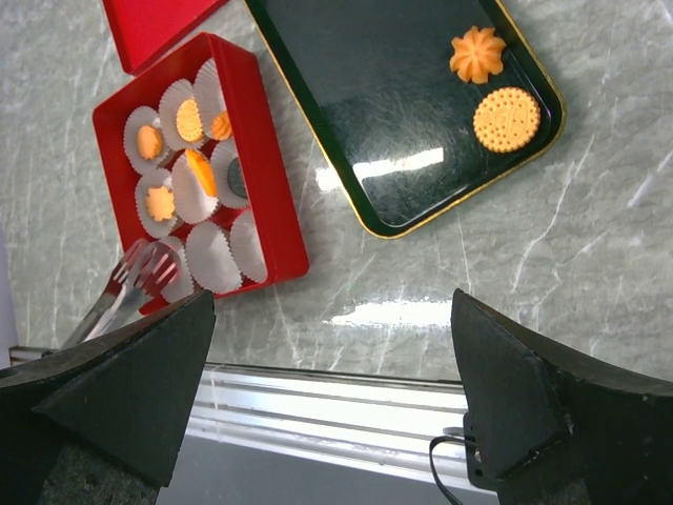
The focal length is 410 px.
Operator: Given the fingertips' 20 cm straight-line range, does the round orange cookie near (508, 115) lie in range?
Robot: Nope.
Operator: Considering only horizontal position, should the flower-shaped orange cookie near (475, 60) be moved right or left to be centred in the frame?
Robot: Left.
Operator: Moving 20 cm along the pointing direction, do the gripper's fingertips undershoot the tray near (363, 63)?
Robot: Yep.
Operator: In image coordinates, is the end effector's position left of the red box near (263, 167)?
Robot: Nope.
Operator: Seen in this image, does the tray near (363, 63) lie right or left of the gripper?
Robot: Right.
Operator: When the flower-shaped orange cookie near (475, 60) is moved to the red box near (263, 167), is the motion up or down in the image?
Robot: Down.
